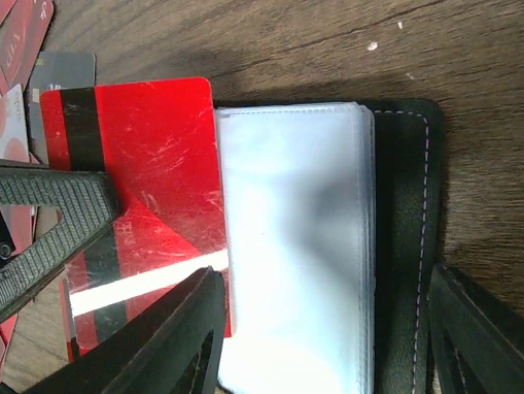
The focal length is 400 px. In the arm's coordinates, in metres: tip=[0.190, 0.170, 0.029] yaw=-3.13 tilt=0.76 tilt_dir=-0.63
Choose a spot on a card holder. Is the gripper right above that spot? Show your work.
Card holder: at (400, 241)
Going straight down, the gripper lands at: (344, 284)
Error right in the image ≈ 0.012 m
Error up in the image ≈ 0.011 m
Image right, in the arm's axes = (cos(yaw), sin(yaw)) = (cos(-3.13), sin(-3.13)) = (-1.000, -0.012)
Image up, in the arm's axes = (-sin(yaw), cos(yaw)) = (0.012, -1.000)
Move = error right · image right + error up · image up = 0.012 · (-1.000, -0.012) + 0.011 · (0.012, -1.000) = (-0.012, -0.011) m
Goal = tip + move = (0.190, 0.170) + (-0.012, -0.011) = (0.178, 0.159) m
Length of the move = √((-0.012)² + (-0.011)²) = 0.016 m
Lined up (within 0.02 m)? 0.016 < 0.02, so yes
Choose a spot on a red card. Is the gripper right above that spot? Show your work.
Red card: at (139, 210)
Going straight down, the gripper lands at: (344, 284)
Error right in the image ≈ -0.067 m
Error up in the image ≈ 0.014 m
Image right, in the arm's axes = (cos(yaw), sin(yaw)) = (cos(-3.13), sin(-3.13)) = (-1.000, -0.012)
Image up, in the arm's axes = (-sin(yaw), cos(yaw)) = (0.012, -1.000)
Move = error right · image right + error up · image up = -0.067 · (-1.000, -0.012) + 0.014 · (0.012, -1.000) = (0.067, -0.013) m
Goal = tip + move = (0.190, 0.170) + (0.067, -0.013) = (0.257, 0.157) m
Length of the move = √(0.067² + (-0.013)²) = 0.068 m
Lined up (within 0.02 m)? 0.068 ≥ 0.02, so no
